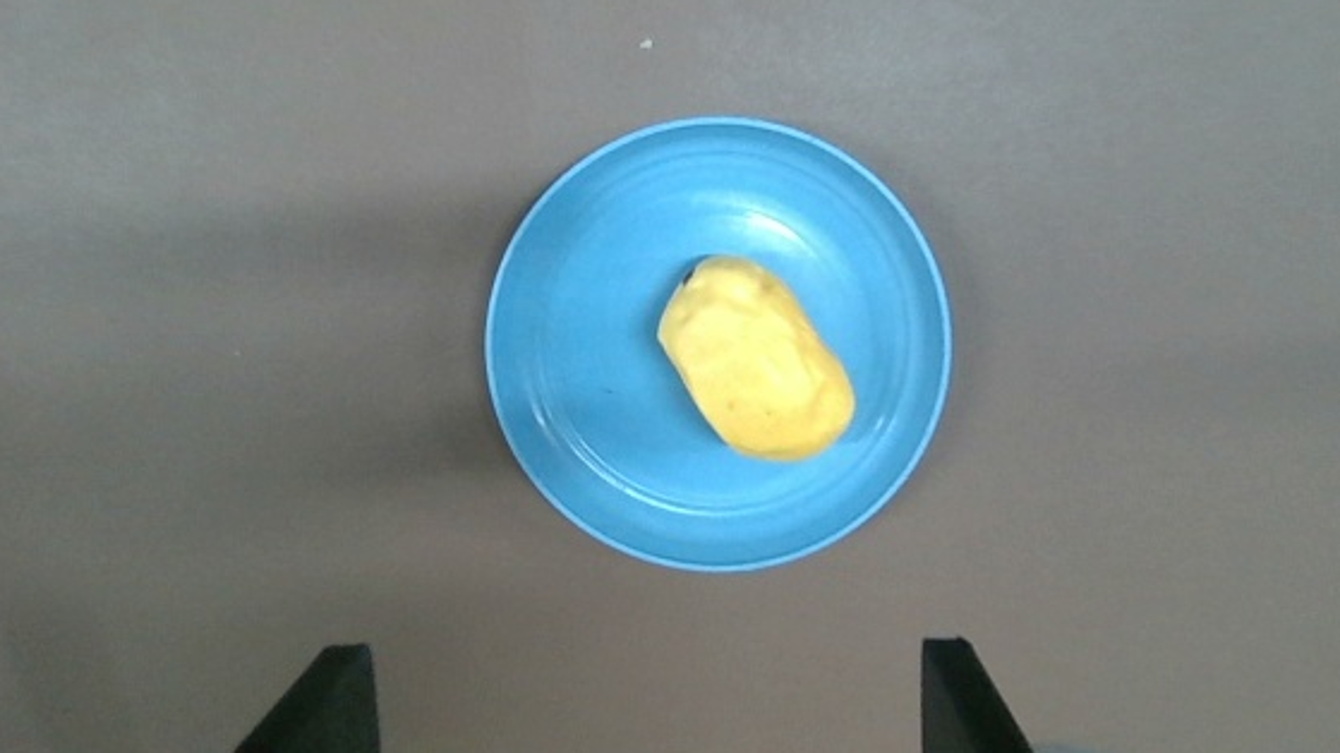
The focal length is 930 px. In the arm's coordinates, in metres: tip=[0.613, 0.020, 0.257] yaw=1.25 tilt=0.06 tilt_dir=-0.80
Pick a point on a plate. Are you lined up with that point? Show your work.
Plate: pixel (605, 430)
Spot straight below the gripper: (693, 383)
Offset right in the picture ≈ -0.042 m
Offset up in the picture ≈ -0.033 m
Picture right, in the arm's axes = (cos(yaw), sin(yaw)) = (cos(1.25), sin(1.25)) = (0.315, 0.949)
Picture up, in the arm's axes = (-sin(yaw), cos(yaw)) = (-0.949, 0.315)
Move = offset right × picture right + offset up × picture up = -0.042 × (0.315, 0.949) + (-0.033) × (-0.949, 0.315) = (0.018, -0.050) m
New position = tip + move = (0.613, 0.020) + (0.018, -0.050) = (0.631, -0.030) m
Distance to move = √(0.018² + (-0.050)²) = 0.053 m
Lined up (within 0.02 m)? 0.053 ≥ 0.02, so no
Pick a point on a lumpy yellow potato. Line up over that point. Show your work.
Lumpy yellow potato: pixel (761, 375)
Spot straight below the gripper: (693, 383)
Offset right in the picture ≈ 0.026 m
Offset up in the picture ≈ 0.004 m
Picture right, in the arm's axes = (cos(yaw), sin(yaw)) = (cos(1.25), sin(1.25)) = (0.315, 0.949)
Picture up, in the arm's axes = (-sin(yaw), cos(yaw)) = (-0.949, 0.315)
Move = offset right × picture right + offset up × picture up = 0.026 × (0.315, 0.949) + 0.004 × (-0.949, 0.315) = (0.004, 0.026) m
New position = tip + move = (0.613, 0.020) + (0.004, 0.026) = (0.617, 0.046) m
Distance to move = √(0.004² + 0.026²) = 0.026 m
Lined up before the move (within 0.02 m)? 0.026 ≥ 0.02, so no
